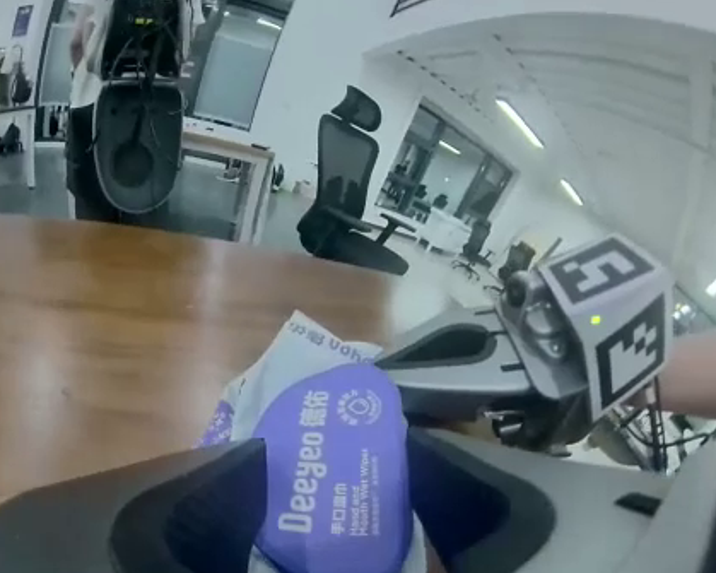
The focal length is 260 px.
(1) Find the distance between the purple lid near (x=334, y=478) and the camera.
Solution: roughly 0.082 metres
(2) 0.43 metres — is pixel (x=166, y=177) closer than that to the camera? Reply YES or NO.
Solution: NO
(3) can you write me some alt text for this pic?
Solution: a gripper holds a purple and white pack of deeyeo wet wipes by a wooden table in a bright office.
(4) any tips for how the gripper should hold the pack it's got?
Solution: squeeze it gently from both sides, since the pack is soft and could get crushed.
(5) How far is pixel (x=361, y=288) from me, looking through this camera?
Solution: roughly 0.367 metres
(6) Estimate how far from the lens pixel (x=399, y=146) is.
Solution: roughly 4.103 metres
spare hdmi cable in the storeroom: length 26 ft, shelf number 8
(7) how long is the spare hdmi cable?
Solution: 26 ft
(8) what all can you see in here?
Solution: a wooden table, a pack of wipes, grippers with black and white markers, office chairs, a standing person, desks, windows and ceiling lights.
